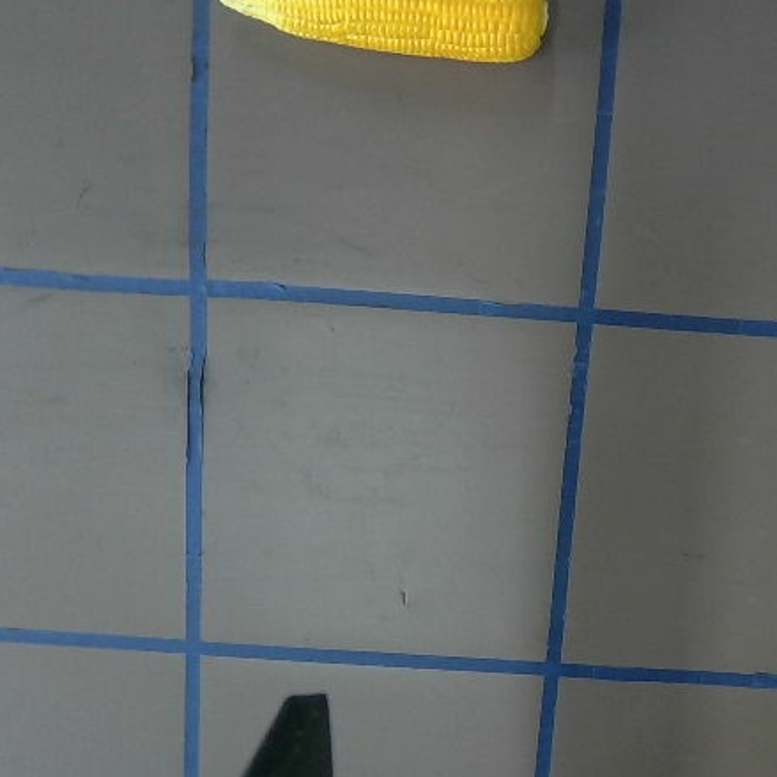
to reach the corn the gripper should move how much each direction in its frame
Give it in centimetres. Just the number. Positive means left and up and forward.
[7.1, 24.2, 30.6]

